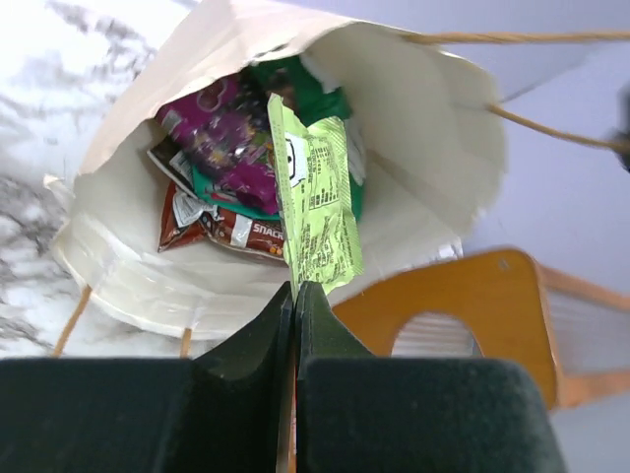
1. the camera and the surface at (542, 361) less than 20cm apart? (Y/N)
N
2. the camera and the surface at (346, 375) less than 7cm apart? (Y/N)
Y
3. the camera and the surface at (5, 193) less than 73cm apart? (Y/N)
Y
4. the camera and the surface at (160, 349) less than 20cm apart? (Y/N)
N
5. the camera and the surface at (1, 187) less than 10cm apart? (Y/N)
N
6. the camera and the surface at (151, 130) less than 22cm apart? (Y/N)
N
